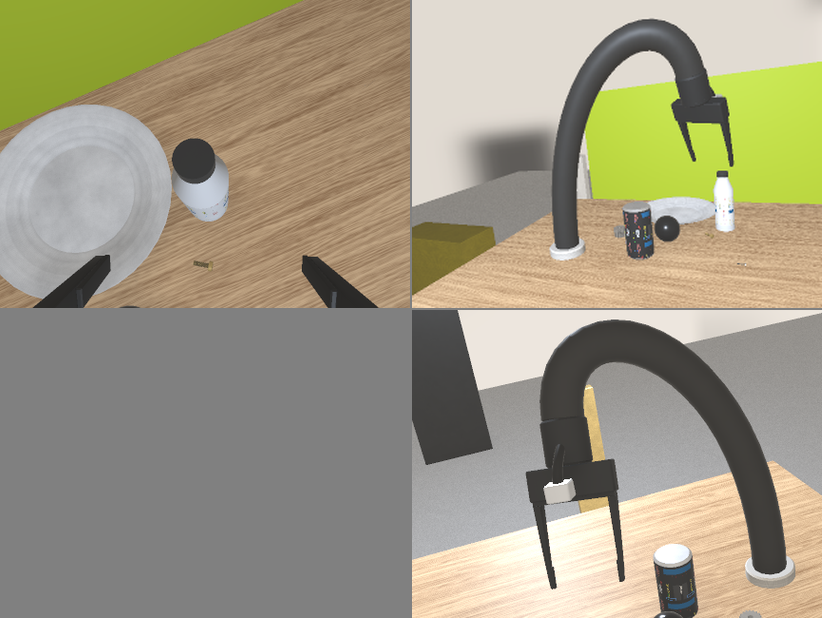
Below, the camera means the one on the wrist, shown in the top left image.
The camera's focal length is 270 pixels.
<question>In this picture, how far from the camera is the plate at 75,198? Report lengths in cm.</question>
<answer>About 34 centimeters</answer>
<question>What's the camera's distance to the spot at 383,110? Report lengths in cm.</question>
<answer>About 36 centimeters</answer>
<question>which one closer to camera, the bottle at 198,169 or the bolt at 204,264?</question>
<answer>The bottle</answer>
